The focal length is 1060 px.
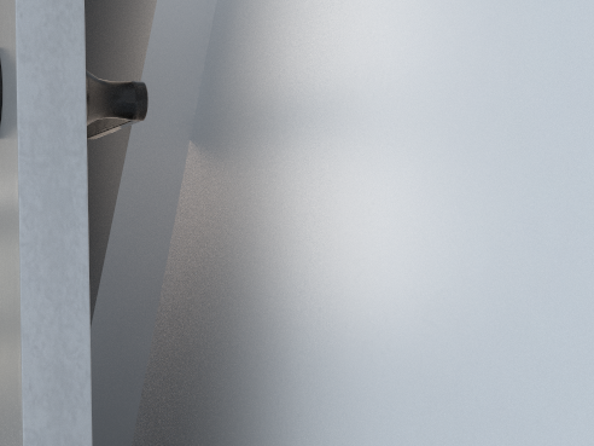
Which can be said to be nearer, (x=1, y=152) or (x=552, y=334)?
(x=552, y=334)

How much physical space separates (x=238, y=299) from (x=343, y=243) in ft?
0.65

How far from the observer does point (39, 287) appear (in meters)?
0.68

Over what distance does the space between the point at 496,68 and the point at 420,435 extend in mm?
208

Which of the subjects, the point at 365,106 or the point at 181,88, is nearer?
the point at 365,106

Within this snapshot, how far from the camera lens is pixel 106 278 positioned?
1.01 meters

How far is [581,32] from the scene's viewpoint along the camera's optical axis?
0.45 metres

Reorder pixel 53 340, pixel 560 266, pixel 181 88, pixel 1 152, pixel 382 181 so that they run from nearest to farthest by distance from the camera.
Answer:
1. pixel 560 266
2. pixel 382 181
3. pixel 53 340
4. pixel 1 152
5. pixel 181 88

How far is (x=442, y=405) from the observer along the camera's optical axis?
56 centimetres

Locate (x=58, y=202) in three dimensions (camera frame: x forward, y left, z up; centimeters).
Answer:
(68, 14, 1)

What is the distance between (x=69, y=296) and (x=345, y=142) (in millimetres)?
194

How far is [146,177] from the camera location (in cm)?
96

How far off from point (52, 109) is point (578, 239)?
0.36m

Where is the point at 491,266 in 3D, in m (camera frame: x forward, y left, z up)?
(0.51, -0.10, -0.02)

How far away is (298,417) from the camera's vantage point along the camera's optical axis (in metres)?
0.74

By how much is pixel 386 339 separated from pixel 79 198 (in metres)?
0.21

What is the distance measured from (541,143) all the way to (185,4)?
1.54 ft

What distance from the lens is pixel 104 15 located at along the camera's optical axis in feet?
3.24

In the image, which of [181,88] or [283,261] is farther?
[181,88]

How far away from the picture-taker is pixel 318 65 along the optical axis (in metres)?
0.71

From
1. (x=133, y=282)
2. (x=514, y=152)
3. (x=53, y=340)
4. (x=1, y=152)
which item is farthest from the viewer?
(x=133, y=282)

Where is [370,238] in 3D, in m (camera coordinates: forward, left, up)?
(0.64, -0.04, -0.01)

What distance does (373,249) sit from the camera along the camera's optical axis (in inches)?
24.9
